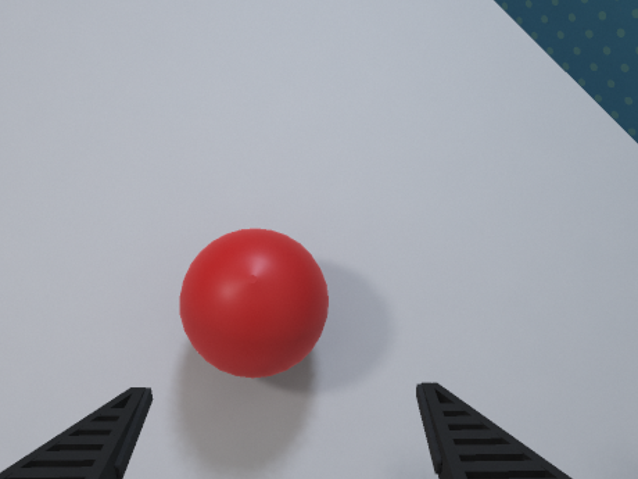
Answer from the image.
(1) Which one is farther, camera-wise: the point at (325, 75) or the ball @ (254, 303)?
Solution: the point at (325, 75)
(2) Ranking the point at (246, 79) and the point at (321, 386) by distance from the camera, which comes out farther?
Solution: the point at (246, 79)
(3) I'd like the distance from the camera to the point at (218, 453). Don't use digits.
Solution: two hundred sixty-two millimetres
